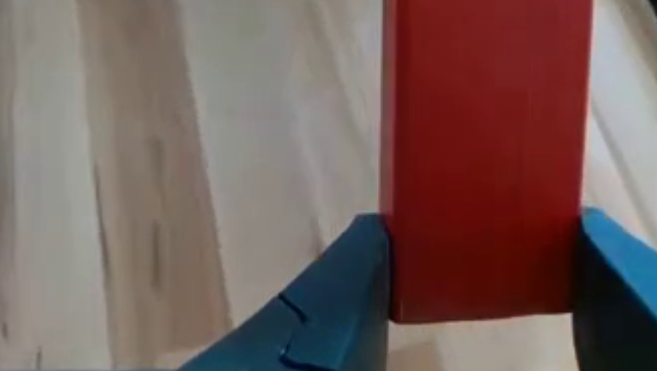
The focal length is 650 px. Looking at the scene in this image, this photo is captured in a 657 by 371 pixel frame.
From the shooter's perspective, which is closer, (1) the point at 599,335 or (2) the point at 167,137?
(1) the point at 599,335

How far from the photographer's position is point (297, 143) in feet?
1.01

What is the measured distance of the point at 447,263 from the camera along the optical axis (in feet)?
0.33

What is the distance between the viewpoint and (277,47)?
32.8 centimetres

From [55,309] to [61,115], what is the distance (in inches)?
3.18

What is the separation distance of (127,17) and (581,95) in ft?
0.86

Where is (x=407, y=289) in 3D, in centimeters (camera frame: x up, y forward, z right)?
(-1.6, 10.0, 1.2)

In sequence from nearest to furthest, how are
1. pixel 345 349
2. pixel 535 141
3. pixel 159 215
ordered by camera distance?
1. pixel 345 349
2. pixel 535 141
3. pixel 159 215

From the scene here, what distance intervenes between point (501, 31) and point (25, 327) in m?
0.21

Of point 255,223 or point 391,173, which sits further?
point 255,223

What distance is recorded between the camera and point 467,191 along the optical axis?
9.8cm

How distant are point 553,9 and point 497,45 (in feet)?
0.03

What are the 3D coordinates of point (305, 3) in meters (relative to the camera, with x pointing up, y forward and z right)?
(0.097, 0.345, -0.012)

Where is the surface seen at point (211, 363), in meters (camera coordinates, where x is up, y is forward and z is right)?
(-0.017, 0.065, -0.011)

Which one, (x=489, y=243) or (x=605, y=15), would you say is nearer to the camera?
(x=489, y=243)

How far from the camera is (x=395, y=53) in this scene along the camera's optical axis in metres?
0.10

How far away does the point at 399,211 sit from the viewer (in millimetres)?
99

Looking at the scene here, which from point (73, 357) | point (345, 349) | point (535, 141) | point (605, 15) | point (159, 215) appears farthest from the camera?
point (605, 15)

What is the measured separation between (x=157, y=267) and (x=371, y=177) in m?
0.10

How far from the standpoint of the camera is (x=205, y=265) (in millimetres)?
273

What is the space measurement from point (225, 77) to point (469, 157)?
0.757 ft

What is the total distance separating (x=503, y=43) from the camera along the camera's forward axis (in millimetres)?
95

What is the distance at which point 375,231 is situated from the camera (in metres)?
0.10
